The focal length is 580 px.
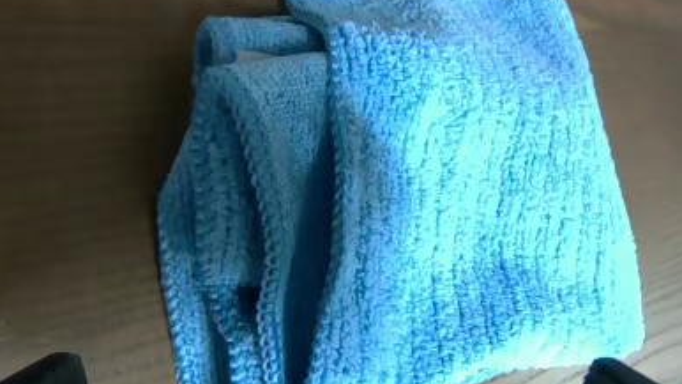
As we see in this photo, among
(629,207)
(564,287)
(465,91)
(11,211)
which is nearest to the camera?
(11,211)

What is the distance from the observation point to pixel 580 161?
176 millimetres

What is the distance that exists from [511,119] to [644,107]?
17.4 centimetres

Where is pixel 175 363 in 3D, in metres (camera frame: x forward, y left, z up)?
(0.143, 0.041, -0.043)

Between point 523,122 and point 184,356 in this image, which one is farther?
point 523,122

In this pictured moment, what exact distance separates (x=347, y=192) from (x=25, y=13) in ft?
0.28

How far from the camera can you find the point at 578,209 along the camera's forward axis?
0.573 ft

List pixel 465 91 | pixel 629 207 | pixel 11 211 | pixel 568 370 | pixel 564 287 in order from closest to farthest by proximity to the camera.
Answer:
pixel 11 211, pixel 465 91, pixel 564 287, pixel 568 370, pixel 629 207

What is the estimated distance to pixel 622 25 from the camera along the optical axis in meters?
0.29

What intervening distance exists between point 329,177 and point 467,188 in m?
0.05

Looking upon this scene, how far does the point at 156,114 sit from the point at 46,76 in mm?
26

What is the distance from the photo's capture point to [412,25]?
15.7cm

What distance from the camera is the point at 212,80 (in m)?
0.12

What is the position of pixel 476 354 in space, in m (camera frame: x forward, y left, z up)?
(0.150, -0.035, -0.042)

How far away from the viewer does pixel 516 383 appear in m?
0.22

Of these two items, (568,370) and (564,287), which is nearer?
(564,287)

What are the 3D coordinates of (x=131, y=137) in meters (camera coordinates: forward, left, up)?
(0.141, 0.052, 0.014)

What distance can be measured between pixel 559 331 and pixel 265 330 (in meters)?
0.09

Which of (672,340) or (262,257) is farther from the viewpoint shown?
(672,340)

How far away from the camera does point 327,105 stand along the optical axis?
0.13 metres

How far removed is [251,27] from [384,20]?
4.0cm

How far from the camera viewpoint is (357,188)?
13.2 cm

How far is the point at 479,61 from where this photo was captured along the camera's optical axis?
157mm
